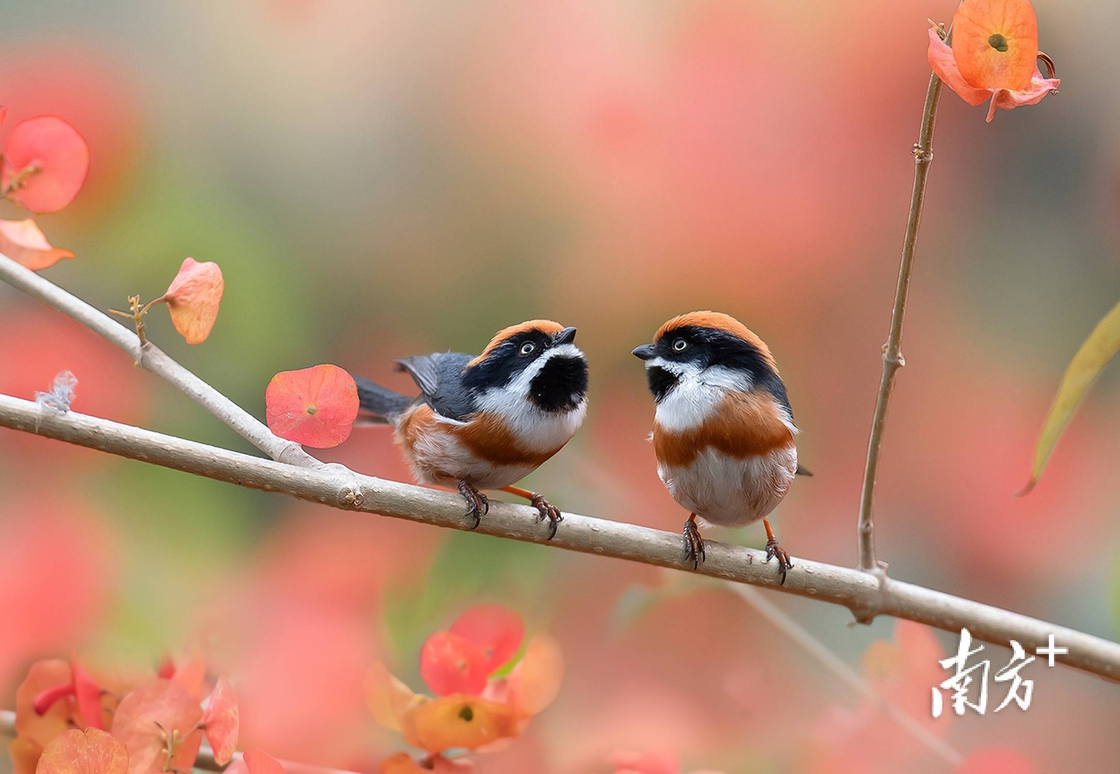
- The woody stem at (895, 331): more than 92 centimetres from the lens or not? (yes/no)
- no
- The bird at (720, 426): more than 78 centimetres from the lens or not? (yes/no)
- no
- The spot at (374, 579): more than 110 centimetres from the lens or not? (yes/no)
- no
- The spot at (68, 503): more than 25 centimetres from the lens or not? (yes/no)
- yes
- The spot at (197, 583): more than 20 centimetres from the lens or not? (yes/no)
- yes
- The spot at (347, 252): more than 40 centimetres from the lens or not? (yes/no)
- yes
